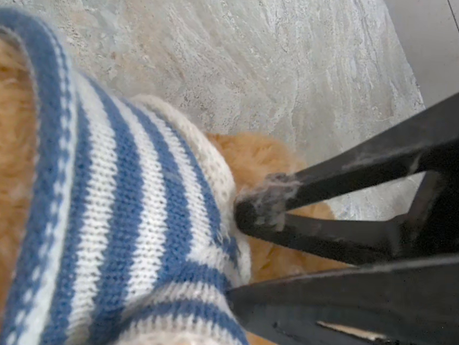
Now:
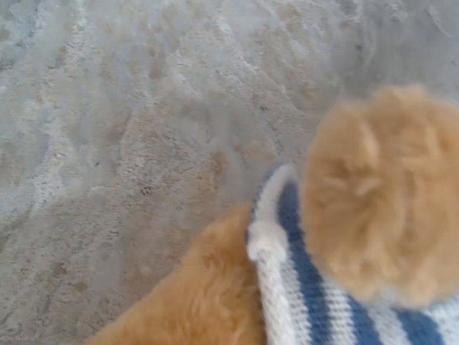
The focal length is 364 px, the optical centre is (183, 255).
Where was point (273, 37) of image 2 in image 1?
out of view
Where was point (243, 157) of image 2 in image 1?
out of view
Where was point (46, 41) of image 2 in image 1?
out of view
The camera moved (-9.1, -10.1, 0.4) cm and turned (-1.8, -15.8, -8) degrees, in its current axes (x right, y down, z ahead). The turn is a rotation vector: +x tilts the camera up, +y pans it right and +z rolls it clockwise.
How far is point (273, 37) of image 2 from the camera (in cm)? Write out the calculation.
In image 1: out of view, so can't triangulate
Depth ≈ 22.8 cm
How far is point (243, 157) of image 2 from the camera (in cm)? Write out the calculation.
In image 1: out of view, so can't triangulate
Depth ≈ 21.7 cm
